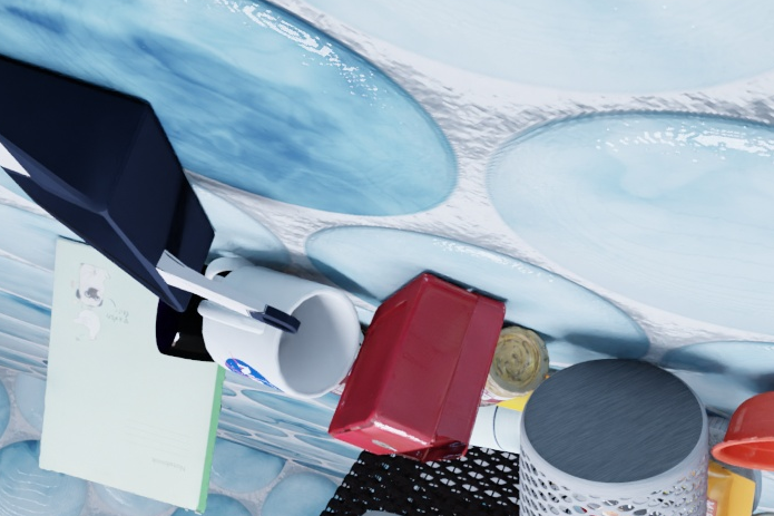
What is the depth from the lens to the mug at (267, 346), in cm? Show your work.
Edge pixels: (198, 307), (356, 358)
Physical size across the view ≈ 13.4 cm
Size in the image = √((356 - 198)² + (358 - 307)²) = 166 px
Focal length ≈ 1020 px
Depth = focal length × physical size / size in the image = 1020 × 13.4 / 166 = 82.3 cm
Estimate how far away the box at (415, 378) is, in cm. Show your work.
Edge pixels: (442, 277), (377, 455)
Physical size across the view ≈ 14.8 cm
Size in the image = √((442 - 377)² + (455 - 277)²) = 189 px
Depth = focal length × physical size / size in the image = 1020 × 14.8 / 189 = 79.9 cm
